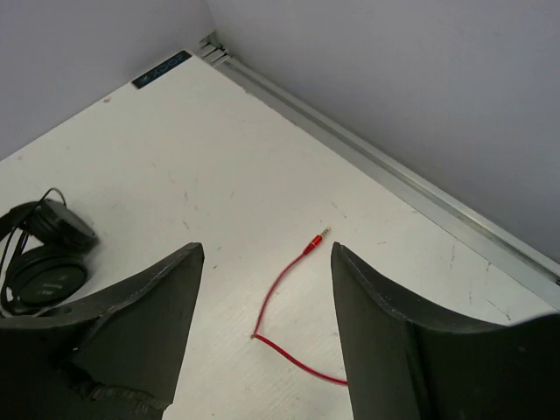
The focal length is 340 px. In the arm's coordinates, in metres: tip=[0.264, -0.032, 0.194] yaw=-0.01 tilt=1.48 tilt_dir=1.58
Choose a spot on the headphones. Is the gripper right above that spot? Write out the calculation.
Headphones: at (45, 275)
Going straight down, the gripper lands at: (319, 347)
Offset right in the image ≈ -0.255 m
Offset up in the image ≈ 0.064 m
Image right, in the arm's axes = (cos(yaw), sin(yaw)) = (cos(-0.01), sin(-0.01)) = (1.000, -0.010)
Image up, in the arm's axes = (-sin(yaw), cos(yaw)) = (0.010, 1.000)
Move = offset right × image right + offset up × image up = -0.255 × (1.000, -0.010) + 0.064 × (0.010, 1.000) = (-0.254, 0.067) m
New position = tip + move = (0.264, -0.032) + (-0.254, 0.067) = (0.010, 0.035) m
Length of the move = √((-0.254)² + 0.067²) = 0.263 m
Lined up (within 0.02 m)? 0.263 ≥ 0.02, so no
